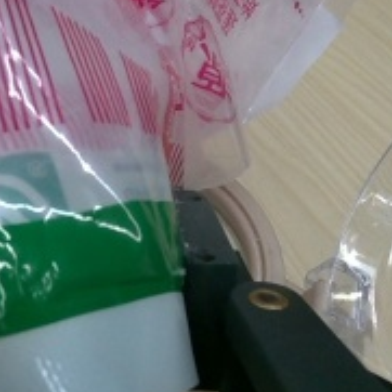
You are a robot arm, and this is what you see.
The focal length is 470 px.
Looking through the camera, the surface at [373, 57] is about 377 mm away.
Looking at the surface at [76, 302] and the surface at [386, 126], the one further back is the surface at [386, 126].
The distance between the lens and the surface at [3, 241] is 63 mm.
